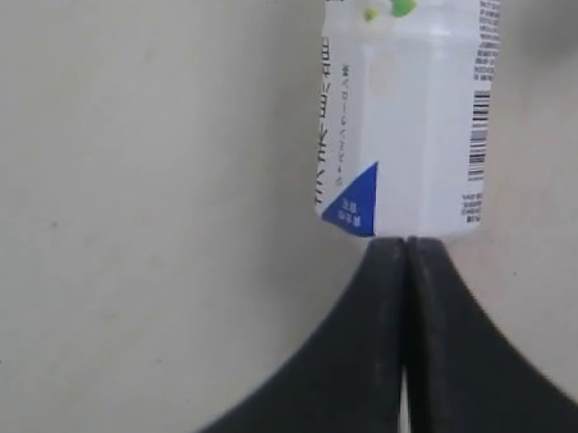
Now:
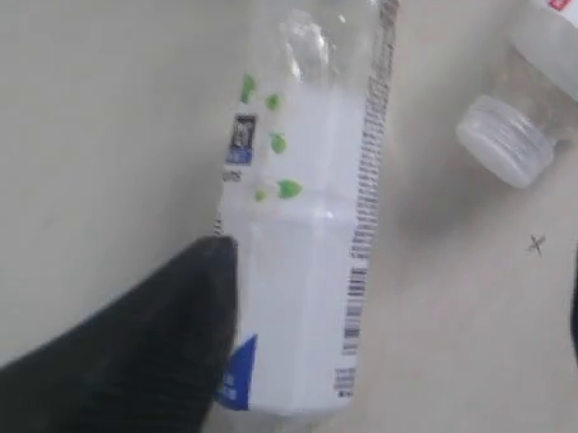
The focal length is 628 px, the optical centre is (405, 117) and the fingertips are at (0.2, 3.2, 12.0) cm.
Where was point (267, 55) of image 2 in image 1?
out of view
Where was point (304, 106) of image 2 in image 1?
out of view
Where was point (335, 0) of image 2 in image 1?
out of view
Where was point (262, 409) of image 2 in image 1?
[389, 235]
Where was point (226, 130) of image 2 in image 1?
out of view
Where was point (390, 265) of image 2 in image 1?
[513, 86]
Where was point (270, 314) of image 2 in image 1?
[390, 141]
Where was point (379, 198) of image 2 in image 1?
[501, 13]
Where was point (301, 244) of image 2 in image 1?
[419, 66]
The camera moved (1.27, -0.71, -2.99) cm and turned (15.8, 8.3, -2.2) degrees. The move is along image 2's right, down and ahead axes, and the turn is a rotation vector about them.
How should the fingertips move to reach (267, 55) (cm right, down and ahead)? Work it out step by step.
In image 1: out of view, so can't triangulate
Depth ≈ 24.5 cm
Right of the camera = (x - centre x) * depth / focal length = (267 - 405) * 24.5 / 628 = -5.4 cm
Down from the camera = (y - centre y) * depth / focal length = (55 - 117) * 24.5 / 628 = -2.4 cm
Offset = (right, down, depth) - fingertips = (-5.4, -2.4, 24.5) - (0.2, 3.2, 12.0) = (-5.6, -5.6, 12.5) cm
Between the fingers? no
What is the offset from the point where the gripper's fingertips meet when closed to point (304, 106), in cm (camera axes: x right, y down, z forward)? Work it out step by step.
In image 1: out of view, so can't triangulate
Depth ≈ 23.6 cm
Right of the camera = (x - centre x) * depth / focal length = (304 - 405) * 23.6 / 628 = -3.8 cm
Down from the camera = (y - centre y) * depth / focal length = (106 - 117) * 23.6 / 628 = -0.4 cm
Offset = (right, down, depth) - fingertips = (-3.8, -0.4, 23.6) - (0.2, 3.2, 12.0) = (-4.0, -3.6, 11.6) cm
Between the fingers? no
